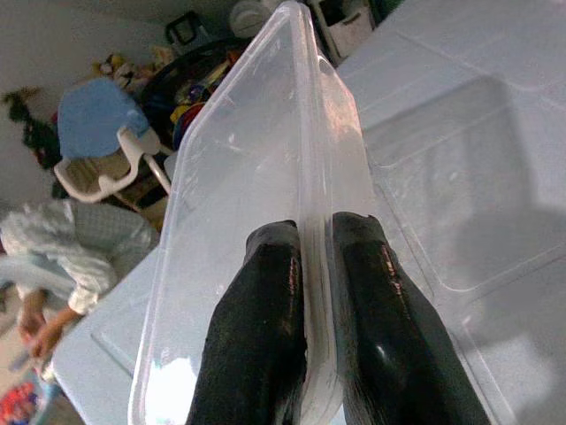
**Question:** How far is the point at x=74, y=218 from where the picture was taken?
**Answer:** 40.3 inches

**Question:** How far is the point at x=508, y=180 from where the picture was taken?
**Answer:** 7.7 inches

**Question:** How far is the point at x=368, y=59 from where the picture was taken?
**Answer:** 16.9 inches

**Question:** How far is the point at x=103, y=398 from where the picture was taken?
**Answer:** 8.0 inches

